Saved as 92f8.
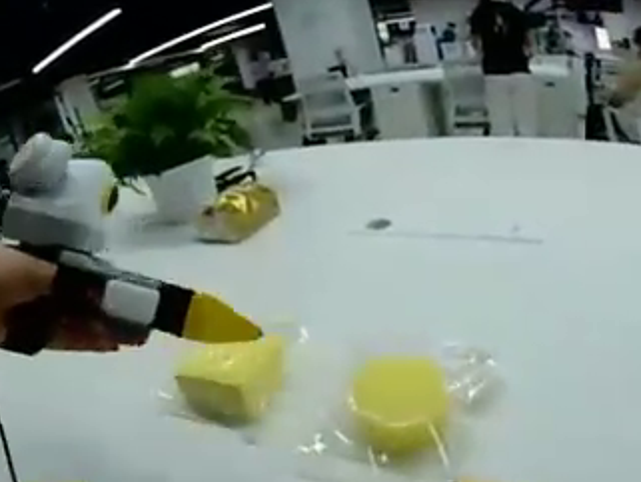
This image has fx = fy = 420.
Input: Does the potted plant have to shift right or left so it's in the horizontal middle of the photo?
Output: right
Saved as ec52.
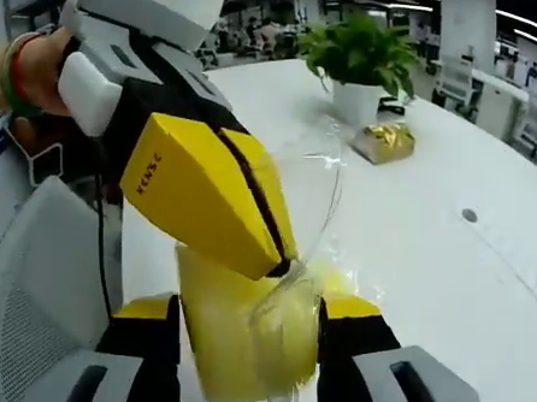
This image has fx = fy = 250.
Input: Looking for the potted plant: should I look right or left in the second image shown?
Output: right
